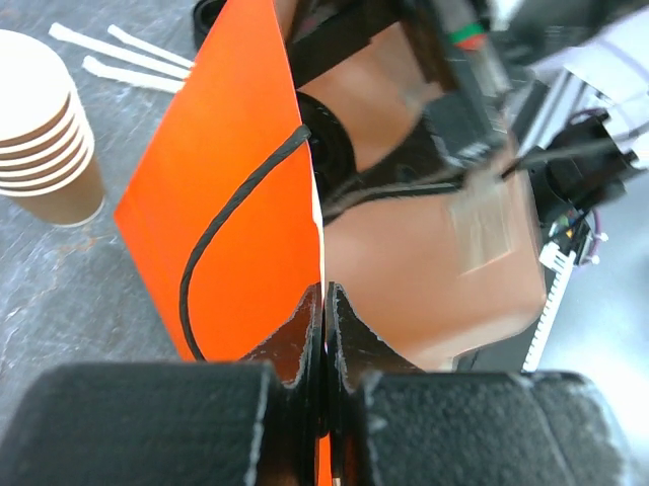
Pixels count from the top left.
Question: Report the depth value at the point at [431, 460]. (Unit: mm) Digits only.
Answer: 29

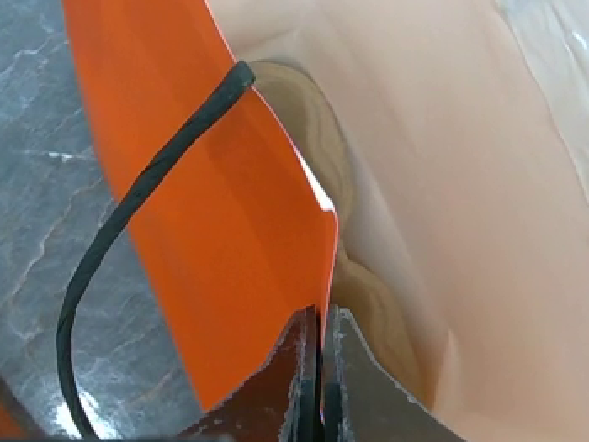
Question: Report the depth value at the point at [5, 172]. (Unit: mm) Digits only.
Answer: 368

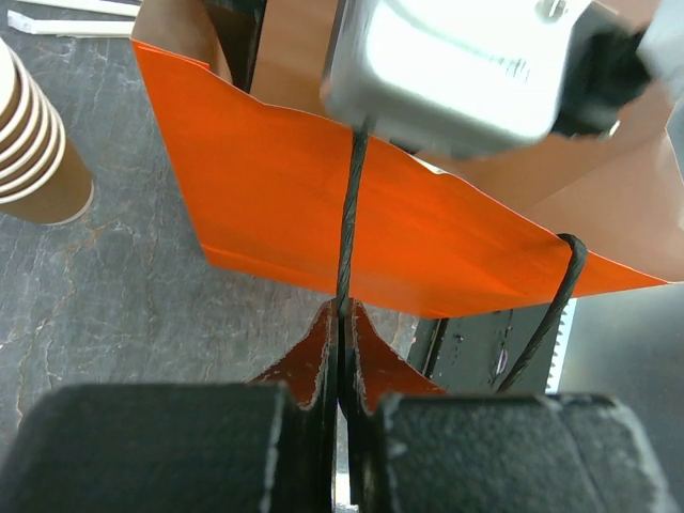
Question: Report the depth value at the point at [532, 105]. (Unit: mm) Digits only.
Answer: 73

